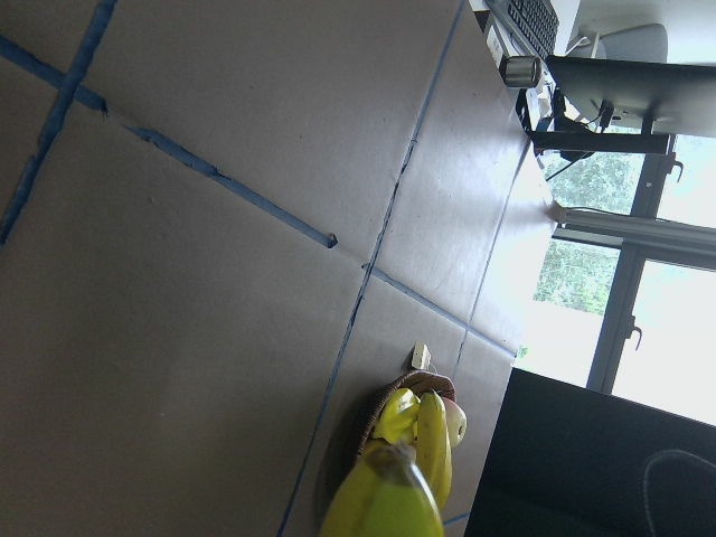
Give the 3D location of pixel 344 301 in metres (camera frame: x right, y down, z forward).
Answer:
(-0.017, 0.035, 0.606)

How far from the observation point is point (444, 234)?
2.637 ft

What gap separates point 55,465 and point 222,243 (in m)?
0.199

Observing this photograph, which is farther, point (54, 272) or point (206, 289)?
point (206, 289)

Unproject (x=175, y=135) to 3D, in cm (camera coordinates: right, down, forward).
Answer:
(-13.3, -9.8, 37.8)

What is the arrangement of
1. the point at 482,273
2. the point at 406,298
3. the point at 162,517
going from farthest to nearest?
1. the point at 482,273
2. the point at 406,298
3. the point at 162,517

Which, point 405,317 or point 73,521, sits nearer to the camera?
point 73,521

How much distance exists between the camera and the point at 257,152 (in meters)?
0.448

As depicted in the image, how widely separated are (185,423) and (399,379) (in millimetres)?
316

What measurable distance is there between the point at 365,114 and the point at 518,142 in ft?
1.749

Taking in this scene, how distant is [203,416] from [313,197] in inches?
9.11

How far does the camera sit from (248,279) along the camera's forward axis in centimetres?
46.9

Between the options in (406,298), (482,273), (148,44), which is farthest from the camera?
(482,273)

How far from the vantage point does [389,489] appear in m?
0.133

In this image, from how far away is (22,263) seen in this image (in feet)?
1.013

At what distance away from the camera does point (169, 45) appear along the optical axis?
36.0cm

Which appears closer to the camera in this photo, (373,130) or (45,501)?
(45,501)

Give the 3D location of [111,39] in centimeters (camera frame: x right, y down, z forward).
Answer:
(-15.5, -14.6, 32.6)

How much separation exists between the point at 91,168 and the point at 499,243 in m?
0.824

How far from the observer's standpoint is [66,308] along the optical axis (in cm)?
33.7

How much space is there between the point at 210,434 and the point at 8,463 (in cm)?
17.0

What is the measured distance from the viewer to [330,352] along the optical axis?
0.605m

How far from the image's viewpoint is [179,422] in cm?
43.5
